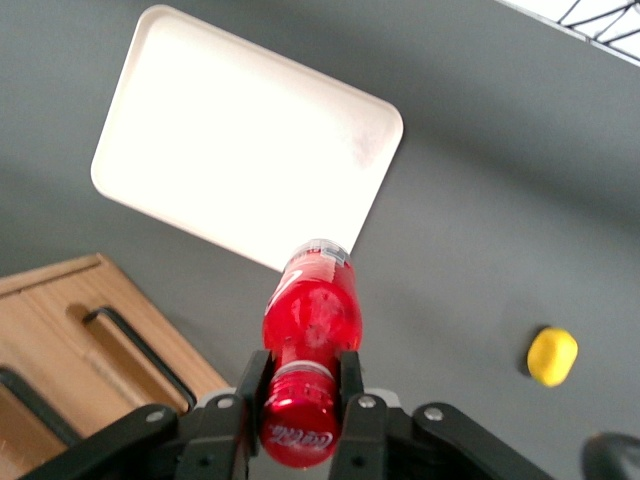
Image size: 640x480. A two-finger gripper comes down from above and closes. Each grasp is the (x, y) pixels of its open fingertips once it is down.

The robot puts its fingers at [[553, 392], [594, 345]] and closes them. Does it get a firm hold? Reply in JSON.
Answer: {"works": false, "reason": "misses"}

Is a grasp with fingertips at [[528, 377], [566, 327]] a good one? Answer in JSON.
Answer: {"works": true}

